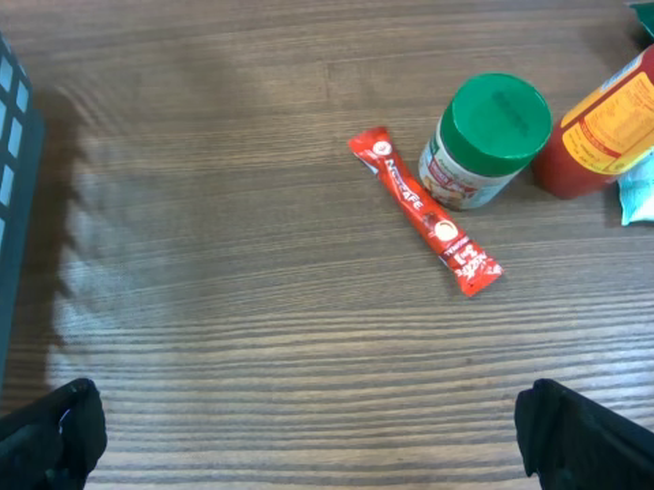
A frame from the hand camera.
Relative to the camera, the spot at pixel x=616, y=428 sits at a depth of 7.1 cm.
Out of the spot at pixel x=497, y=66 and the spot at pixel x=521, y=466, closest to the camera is the spot at pixel x=521, y=466.
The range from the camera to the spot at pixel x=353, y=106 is 38.1 cm.
